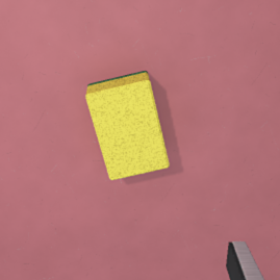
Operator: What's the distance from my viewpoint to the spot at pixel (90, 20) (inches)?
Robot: 16.4 inches
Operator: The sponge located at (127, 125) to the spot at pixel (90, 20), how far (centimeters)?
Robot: 10.7 centimeters
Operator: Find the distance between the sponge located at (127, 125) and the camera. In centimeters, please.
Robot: 42.8 centimeters
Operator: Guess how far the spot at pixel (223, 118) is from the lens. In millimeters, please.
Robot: 468 millimeters
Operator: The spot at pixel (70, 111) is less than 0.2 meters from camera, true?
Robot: no
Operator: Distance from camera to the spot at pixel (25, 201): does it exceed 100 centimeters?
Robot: no
